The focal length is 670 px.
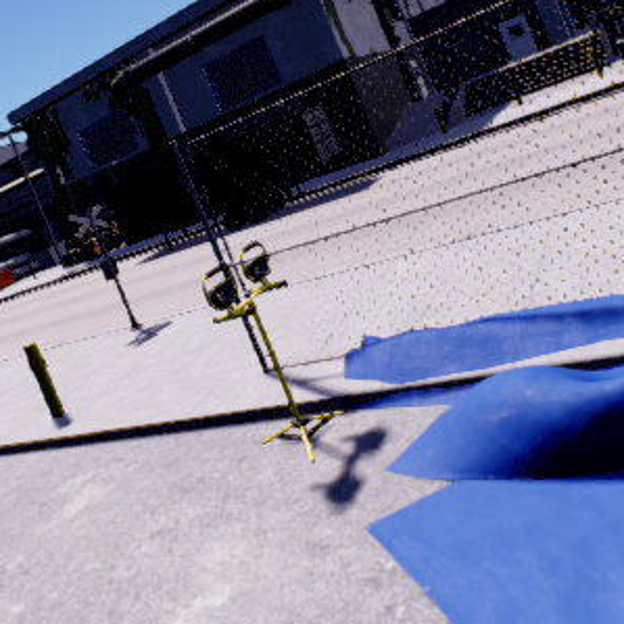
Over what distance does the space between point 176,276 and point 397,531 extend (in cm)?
1749

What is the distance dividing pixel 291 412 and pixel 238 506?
1.55 metres

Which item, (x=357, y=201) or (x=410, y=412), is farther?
(x=357, y=201)

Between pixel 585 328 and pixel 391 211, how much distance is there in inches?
464

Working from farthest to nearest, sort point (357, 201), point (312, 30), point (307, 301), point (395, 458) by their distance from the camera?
point (312, 30) → point (357, 201) → point (307, 301) → point (395, 458)

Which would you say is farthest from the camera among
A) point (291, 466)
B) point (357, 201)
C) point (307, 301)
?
point (357, 201)

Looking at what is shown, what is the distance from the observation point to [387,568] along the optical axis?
15.7 ft

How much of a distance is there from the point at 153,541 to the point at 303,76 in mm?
29172

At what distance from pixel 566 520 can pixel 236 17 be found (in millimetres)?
30079

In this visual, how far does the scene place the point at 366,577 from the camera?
15.7 feet

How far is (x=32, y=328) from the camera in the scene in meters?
22.8

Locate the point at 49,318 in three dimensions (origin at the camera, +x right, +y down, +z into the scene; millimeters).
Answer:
(-9672, 257, 23740)

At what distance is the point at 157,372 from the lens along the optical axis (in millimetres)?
10494

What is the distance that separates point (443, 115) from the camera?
3157 cm

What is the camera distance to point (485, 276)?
30.1 feet

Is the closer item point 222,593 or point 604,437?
point 604,437

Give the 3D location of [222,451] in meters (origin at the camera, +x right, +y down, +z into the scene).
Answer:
(-0.99, 1.41, 7.31)

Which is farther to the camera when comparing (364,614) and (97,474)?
(97,474)

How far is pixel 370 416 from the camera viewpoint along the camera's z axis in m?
6.91

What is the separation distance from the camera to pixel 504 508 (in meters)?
4.87

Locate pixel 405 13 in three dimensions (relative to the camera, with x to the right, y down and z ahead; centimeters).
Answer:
(609, -1937, 4223)

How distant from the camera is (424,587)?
4407mm

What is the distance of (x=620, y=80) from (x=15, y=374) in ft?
71.2
